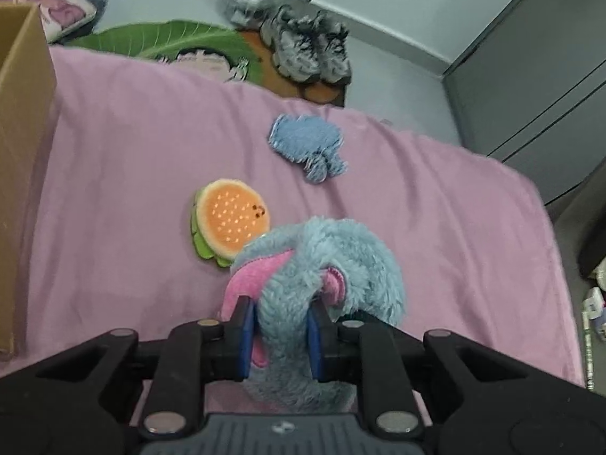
### Suppose I flip the picture like a mirror. Where does the fluffy grey-blue plush toy land relative to the burger-shaped plush: left or right?
left

### Suppose the burger-shaped plush and the fluffy grey-blue plush toy traded spots. Would the burger-shaped plush then be farther from the camera than the fluffy grey-blue plush toy?
no

### After a horizontal mirror of the image, is the burger-shaped plush found to the left or right of the fluffy grey-blue plush toy?
right

### If the grey cabinet @ (579, 80) were pushed directly away from the centre of the photo, which way would it move in the image, left or right?
right

